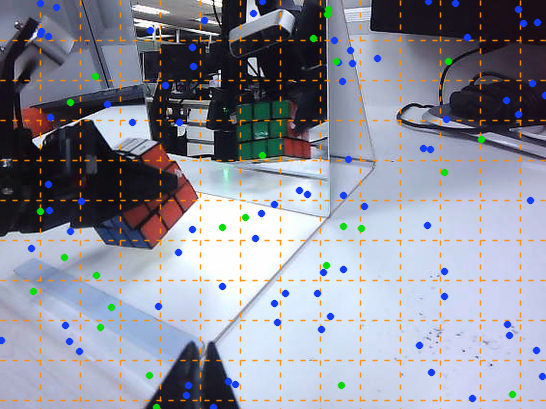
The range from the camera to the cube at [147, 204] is thirty centimetres.
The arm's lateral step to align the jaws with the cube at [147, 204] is six centimetres to the left.
